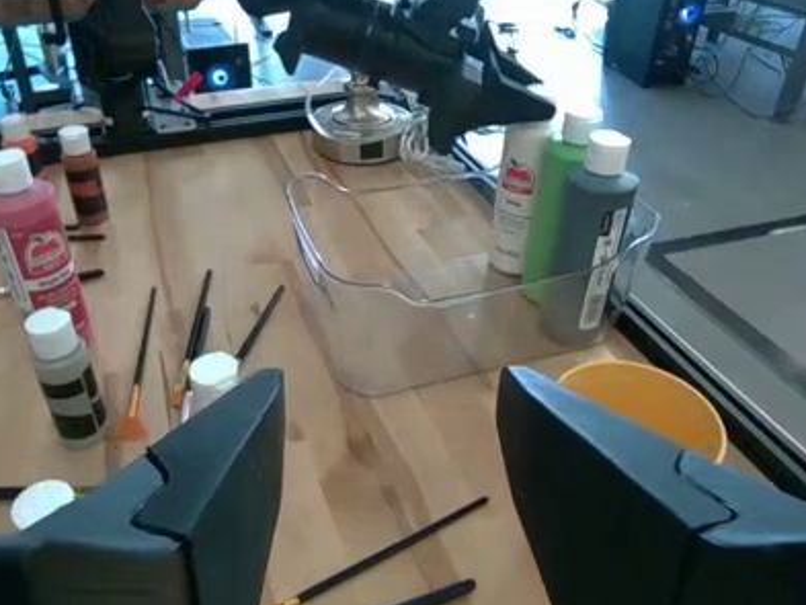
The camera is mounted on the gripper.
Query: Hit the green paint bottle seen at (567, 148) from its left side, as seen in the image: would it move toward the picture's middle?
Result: no
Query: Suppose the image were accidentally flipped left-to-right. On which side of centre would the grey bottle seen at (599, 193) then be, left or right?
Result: left
